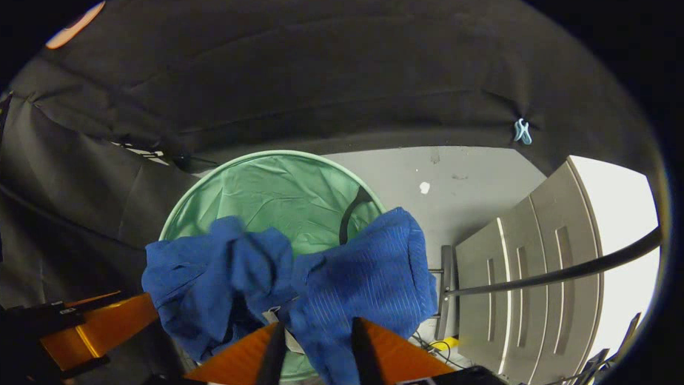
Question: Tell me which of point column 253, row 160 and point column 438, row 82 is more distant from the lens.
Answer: Point column 438, row 82.

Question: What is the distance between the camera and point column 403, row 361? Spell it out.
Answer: Three inches.

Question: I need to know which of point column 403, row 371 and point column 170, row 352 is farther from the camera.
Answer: Point column 170, row 352.

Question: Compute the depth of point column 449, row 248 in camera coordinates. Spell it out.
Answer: Twenty-nine inches.

